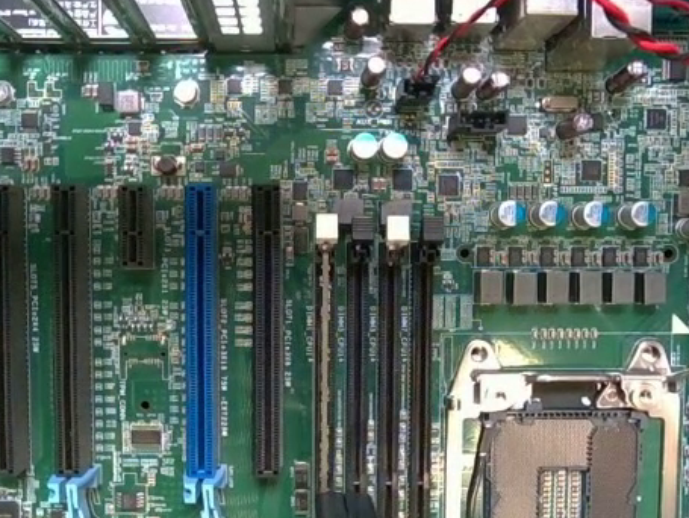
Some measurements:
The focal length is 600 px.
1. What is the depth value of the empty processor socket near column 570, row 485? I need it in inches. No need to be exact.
8 in
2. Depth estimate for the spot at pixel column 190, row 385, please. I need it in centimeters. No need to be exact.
18 cm
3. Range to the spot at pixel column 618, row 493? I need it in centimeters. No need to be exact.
20 cm
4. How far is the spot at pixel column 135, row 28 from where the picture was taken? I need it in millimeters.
172 mm
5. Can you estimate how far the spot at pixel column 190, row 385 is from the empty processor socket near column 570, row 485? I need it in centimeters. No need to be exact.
13 cm
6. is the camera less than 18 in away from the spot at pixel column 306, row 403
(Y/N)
Y
